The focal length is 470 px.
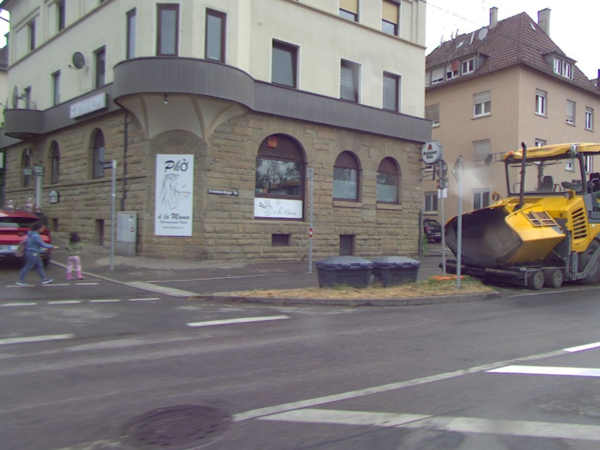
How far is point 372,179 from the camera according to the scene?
19426mm

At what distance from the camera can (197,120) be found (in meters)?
15.2

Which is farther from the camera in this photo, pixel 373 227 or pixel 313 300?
pixel 373 227

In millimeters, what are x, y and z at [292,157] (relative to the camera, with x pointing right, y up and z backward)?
(-259, 2458, -17654)

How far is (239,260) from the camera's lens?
15343 mm

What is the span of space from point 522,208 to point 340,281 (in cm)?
549

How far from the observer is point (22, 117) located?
846 inches

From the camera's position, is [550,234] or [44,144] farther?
[44,144]

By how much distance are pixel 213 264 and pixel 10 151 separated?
17.7 m

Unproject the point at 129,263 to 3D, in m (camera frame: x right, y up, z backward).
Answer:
(-4.92, -1.08, -13.80)

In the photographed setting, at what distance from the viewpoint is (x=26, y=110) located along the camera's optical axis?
2155cm

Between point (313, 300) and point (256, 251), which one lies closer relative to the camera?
point (313, 300)

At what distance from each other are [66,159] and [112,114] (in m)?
4.35

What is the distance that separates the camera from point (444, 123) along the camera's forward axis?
29.4m

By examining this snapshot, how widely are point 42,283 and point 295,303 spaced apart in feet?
19.7

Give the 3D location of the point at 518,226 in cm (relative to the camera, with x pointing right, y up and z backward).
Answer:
(528, -3, -1104)

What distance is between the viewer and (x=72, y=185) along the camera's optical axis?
19.7 meters

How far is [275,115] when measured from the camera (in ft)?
55.2

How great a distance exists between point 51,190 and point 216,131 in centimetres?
987

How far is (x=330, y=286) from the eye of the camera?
948 cm

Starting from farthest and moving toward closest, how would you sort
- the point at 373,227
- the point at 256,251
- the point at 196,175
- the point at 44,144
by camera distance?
the point at 44,144
the point at 373,227
the point at 256,251
the point at 196,175

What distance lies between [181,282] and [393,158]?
12162mm

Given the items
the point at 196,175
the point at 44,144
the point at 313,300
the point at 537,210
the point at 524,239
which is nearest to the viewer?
the point at 313,300
